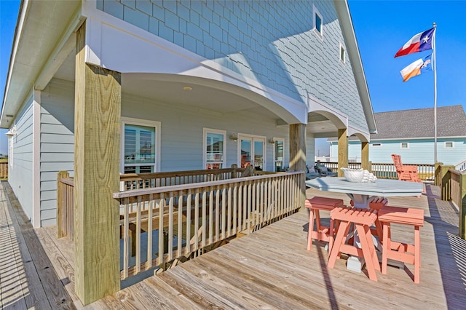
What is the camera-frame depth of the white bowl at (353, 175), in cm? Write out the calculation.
Opposite edges: (341, 169), (364, 171)
Physical size across the line of sight ≈ 32.5 cm
Apparent size = √((364 - 341)² + (171 - 169)²) = 23 px
Focal length ≈ 230 px
Distance = focal length × physical size / apparent size = 230 × 32.5 / 23 = 325.0 cm
